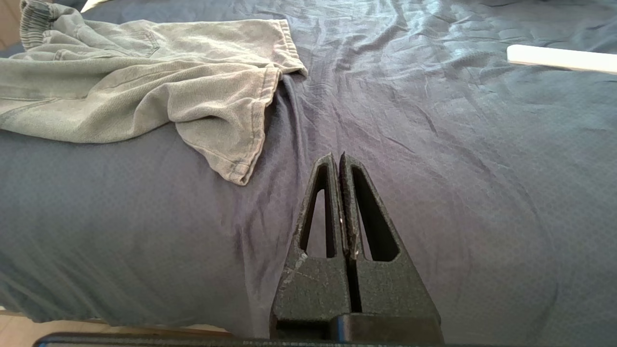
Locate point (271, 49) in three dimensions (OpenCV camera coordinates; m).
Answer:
(-0.073, -0.237, 0.586)

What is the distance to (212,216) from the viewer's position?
35.3 centimetres

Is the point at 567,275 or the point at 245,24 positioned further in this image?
the point at 245,24

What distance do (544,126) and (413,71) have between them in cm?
20.5

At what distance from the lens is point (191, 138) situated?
399 millimetres

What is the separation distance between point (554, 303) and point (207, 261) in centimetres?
36.2

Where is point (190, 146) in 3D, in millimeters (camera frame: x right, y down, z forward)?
(-153, -36, 396)

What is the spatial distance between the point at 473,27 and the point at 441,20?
65 mm

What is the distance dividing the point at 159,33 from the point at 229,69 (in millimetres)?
317

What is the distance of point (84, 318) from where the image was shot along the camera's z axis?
1.544 feet

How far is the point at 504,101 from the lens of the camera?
43.8 cm

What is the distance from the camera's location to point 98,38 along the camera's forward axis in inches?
22.01

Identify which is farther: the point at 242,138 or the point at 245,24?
the point at 245,24

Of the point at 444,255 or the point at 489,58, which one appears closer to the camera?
the point at 444,255

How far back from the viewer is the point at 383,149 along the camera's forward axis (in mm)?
388

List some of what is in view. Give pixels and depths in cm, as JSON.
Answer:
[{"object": "floppy leg hem", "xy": [236, 169], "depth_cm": 36.6}]

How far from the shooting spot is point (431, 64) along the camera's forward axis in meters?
0.523

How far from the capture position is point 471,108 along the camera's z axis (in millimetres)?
432
